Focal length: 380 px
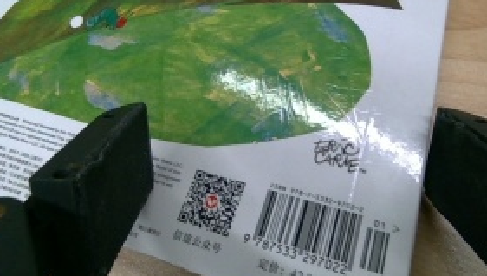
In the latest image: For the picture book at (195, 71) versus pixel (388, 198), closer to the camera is pixel (388, 198).
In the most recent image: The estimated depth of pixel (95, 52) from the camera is 12.6 cm.
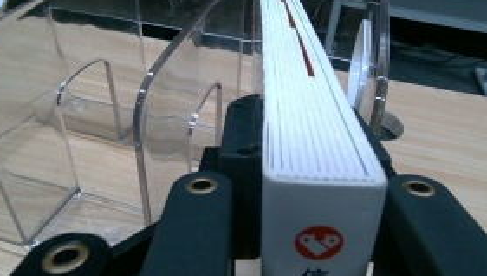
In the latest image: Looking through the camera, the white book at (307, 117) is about 7.9 cm away.
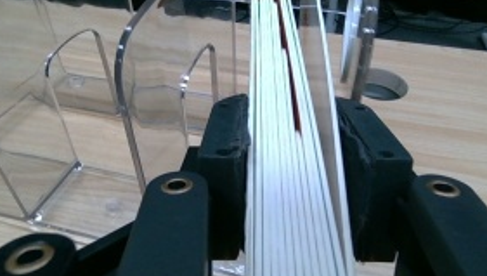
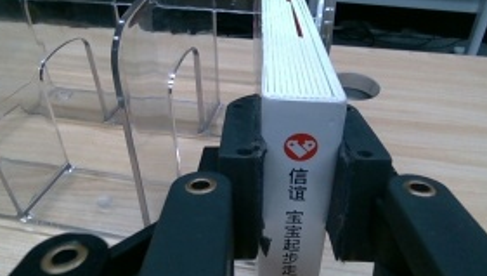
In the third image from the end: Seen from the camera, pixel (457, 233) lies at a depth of 6.1 cm.
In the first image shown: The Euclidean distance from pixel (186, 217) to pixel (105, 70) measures 5.8 cm.
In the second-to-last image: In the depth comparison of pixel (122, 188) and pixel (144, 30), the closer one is pixel (144, 30).
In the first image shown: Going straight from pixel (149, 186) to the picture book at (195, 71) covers 3.8 cm.
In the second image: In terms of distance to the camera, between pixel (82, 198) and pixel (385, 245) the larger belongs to pixel (82, 198).
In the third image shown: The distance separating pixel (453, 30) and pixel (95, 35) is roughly 186.6 cm.
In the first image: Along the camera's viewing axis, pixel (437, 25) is 10.5 cm out.
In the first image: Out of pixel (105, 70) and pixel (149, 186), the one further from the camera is pixel (105, 70).
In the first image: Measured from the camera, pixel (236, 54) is 11.2 cm away.
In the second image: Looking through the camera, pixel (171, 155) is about 17.4 cm away.
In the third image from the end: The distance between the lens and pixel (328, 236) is 6.8 cm.
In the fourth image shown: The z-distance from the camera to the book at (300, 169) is 8.2 cm.
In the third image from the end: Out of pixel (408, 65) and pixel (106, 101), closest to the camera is pixel (106, 101).
